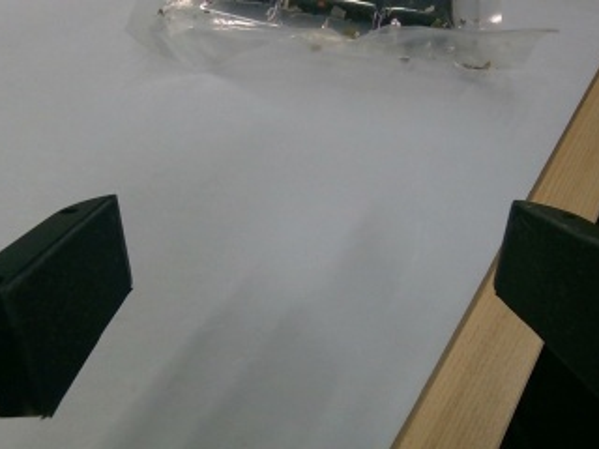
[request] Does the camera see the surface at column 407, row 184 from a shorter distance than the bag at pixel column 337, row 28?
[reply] Yes.
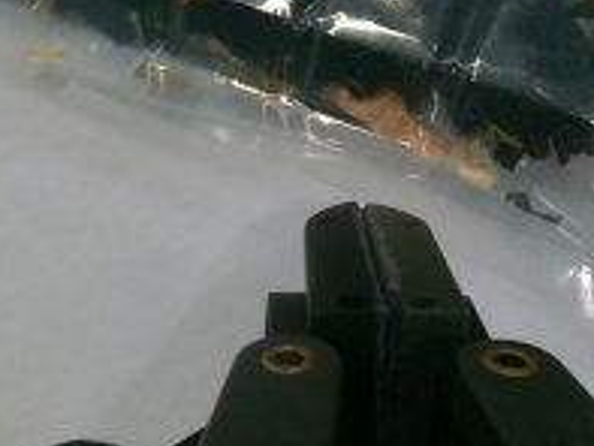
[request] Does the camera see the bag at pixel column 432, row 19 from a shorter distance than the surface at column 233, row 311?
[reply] No.
